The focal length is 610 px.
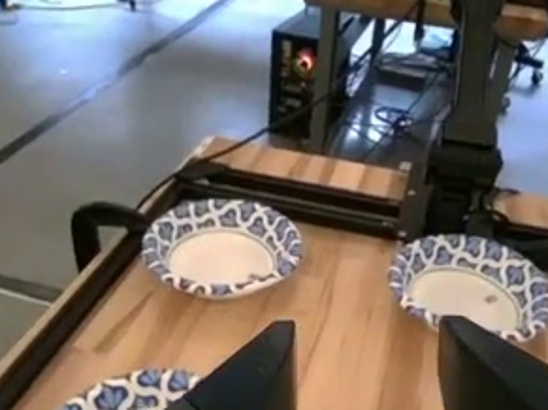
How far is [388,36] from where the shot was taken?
3.63 meters

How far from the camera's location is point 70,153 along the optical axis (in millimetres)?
2856

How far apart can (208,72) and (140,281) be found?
3125 mm

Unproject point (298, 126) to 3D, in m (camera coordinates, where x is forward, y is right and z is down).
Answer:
(3.011, 0.125, -0.378)

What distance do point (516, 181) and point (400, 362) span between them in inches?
91.24

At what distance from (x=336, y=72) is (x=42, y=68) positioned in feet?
6.24

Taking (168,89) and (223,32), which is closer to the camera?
(168,89)

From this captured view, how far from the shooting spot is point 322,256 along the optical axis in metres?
0.78

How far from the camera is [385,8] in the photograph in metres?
2.01

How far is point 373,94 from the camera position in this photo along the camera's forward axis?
3167 mm

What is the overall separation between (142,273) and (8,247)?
1705 mm

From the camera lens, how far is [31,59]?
3.82 meters

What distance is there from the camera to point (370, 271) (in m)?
0.75

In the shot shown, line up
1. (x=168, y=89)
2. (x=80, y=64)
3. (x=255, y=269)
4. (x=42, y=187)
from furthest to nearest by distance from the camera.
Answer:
1. (x=80, y=64)
2. (x=168, y=89)
3. (x=42, y=187)
4. (x=255, y=269)

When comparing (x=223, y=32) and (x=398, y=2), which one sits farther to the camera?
(x=223, y=32)

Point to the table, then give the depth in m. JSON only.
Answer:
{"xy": [364, 346], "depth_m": 0.644}

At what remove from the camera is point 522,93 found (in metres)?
3.63

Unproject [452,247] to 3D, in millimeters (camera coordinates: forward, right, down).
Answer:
(749, 224, 53)
